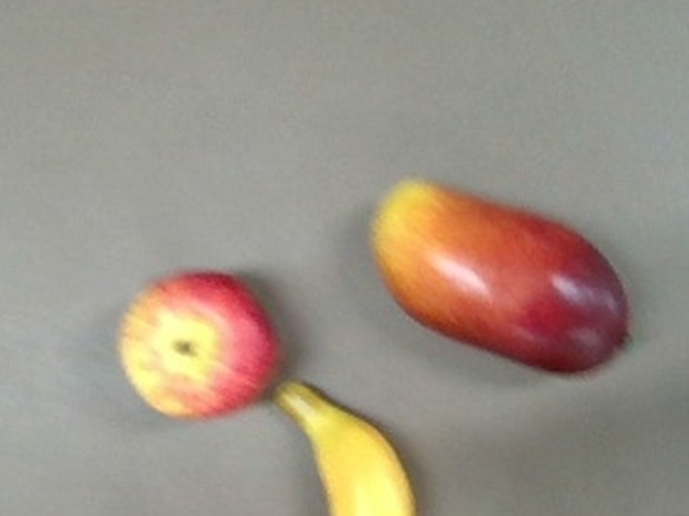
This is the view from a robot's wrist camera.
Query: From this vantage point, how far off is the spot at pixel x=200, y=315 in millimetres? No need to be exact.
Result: 415
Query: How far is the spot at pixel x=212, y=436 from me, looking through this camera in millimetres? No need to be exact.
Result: 475
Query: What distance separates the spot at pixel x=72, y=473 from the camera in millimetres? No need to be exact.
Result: 476
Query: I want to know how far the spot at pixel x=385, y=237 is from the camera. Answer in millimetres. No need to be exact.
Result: 438
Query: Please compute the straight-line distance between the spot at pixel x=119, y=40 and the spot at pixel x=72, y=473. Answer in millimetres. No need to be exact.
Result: 223
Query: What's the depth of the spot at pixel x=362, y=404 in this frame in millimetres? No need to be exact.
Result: 473
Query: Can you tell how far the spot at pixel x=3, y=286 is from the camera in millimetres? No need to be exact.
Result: 484
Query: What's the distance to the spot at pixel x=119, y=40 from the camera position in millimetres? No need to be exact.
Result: 489
